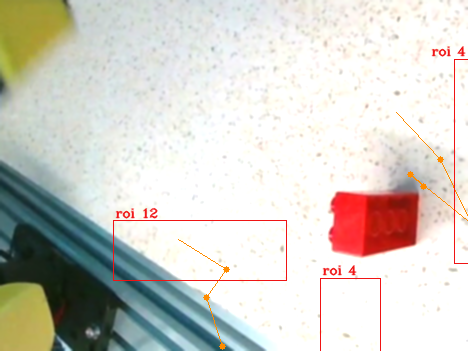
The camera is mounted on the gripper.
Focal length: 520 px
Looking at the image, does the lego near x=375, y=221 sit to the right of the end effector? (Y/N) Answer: Y.
